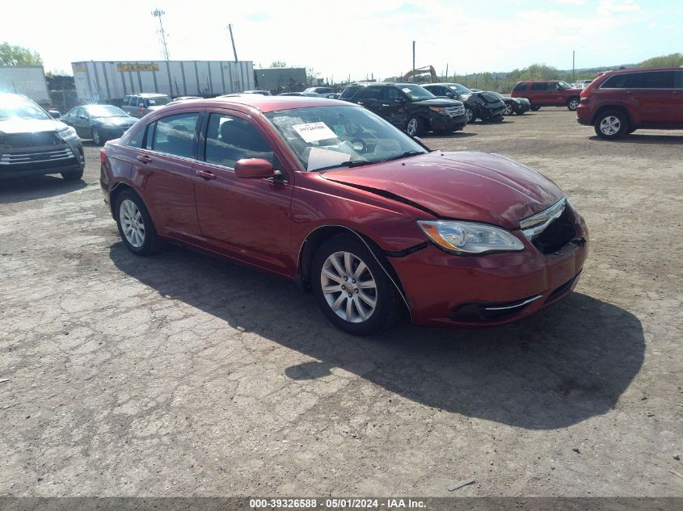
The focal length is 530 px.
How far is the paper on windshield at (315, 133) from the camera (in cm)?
441.0
